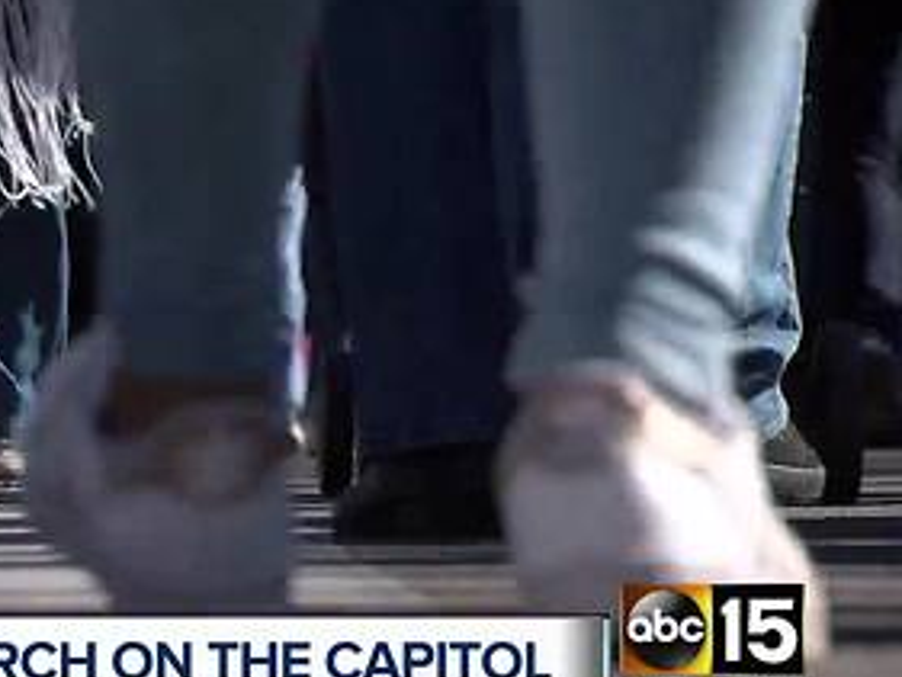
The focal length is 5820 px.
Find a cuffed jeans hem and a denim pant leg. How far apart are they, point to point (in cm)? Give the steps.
Cuffed jeans hem: at (633, 351), depth ≈ 309.2 cm
Denim pant leg: at (771, 287), depth ≈ 427.0 cm
Offset in the image plane ≈ 20.9 cm
Depth offset = 427.0 − 309.2 = 117.8 cm
Distance = √(offset in the image plane² + depth offset²) = √(20.9² + 117.8²) = 119.6 cm
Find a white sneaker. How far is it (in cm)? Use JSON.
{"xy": [640, 498], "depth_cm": 308.4}
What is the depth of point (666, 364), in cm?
309.5
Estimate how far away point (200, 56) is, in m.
3.313
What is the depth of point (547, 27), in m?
3.171
